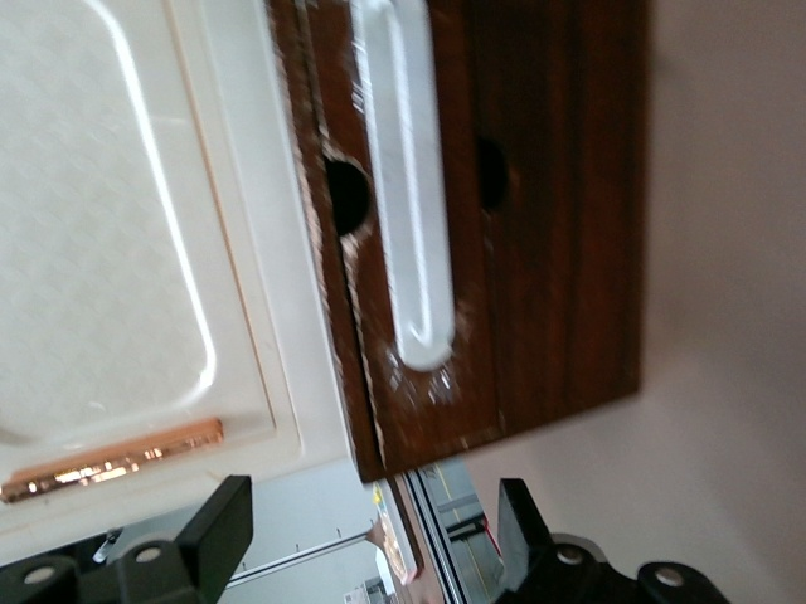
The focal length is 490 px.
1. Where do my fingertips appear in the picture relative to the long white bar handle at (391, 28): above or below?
Below.
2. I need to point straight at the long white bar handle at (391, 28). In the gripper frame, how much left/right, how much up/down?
0.006m right; 0.165m up.
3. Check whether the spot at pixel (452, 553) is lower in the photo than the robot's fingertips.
Yes.
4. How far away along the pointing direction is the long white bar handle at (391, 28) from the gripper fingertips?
Roughly 0.077m.
